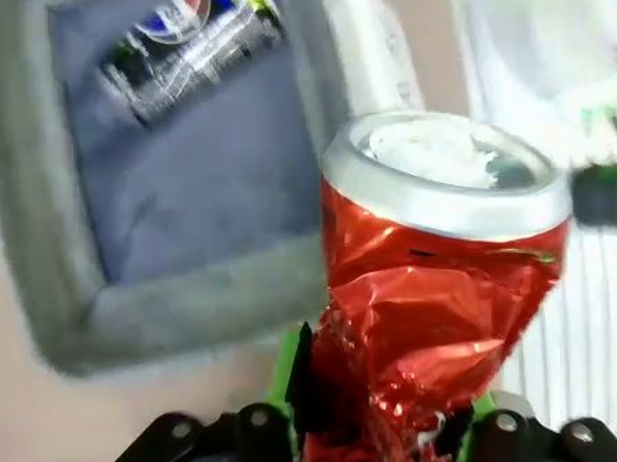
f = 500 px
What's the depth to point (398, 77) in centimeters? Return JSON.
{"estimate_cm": 27.9}
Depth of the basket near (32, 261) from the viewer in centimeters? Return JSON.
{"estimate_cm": 26.1}
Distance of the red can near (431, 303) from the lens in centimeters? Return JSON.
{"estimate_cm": 9.9}
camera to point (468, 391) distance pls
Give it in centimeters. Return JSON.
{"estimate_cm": 10.8}
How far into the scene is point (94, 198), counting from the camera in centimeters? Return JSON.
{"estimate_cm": 32.9}
